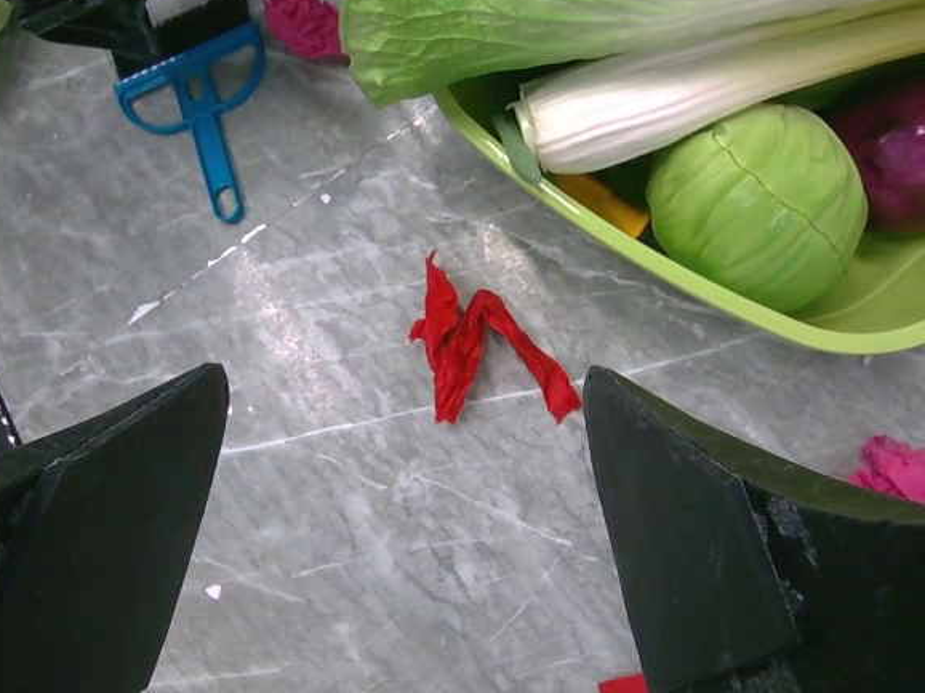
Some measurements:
(1) If you want to line up with the green tray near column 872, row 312, is it a left or a right move?
Solution: right
(2) How far must I translate sideways so my jaws align with the red scrap near column 453, row 333 in inches? Positive means right.
Solution: +0.8
(3) depth of the red scrap near column 453, row 333
Report lengths in inches.
Solution: 13.7
(4) How far is the green tray from where the picture was taken in inches?
Solution: 11.4
